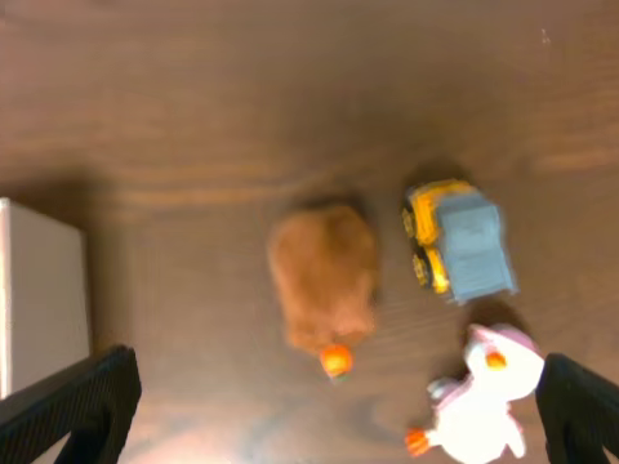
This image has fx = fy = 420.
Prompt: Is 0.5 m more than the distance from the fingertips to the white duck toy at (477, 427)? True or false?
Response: True.

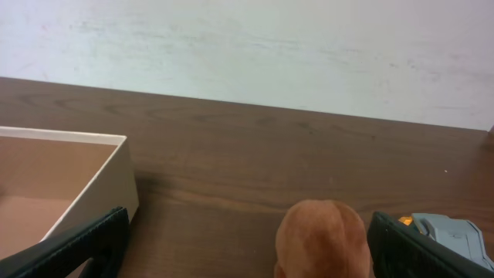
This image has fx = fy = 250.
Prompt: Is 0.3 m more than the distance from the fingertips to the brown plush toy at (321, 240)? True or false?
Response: True.

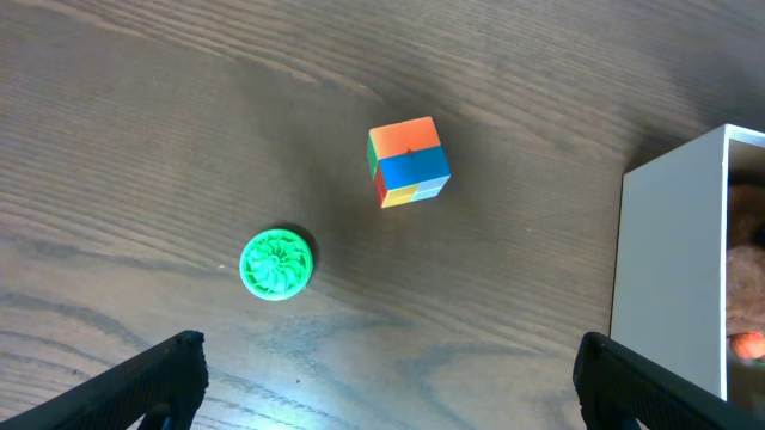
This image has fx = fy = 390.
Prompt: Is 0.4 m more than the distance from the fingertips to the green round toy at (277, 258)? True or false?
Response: True.

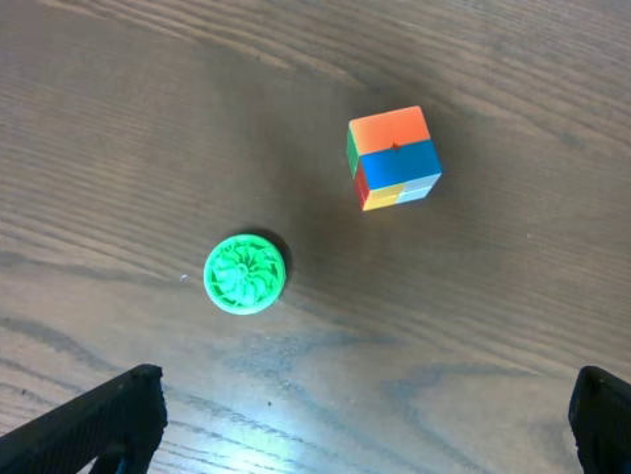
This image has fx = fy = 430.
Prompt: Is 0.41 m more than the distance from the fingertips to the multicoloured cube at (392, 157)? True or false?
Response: True.

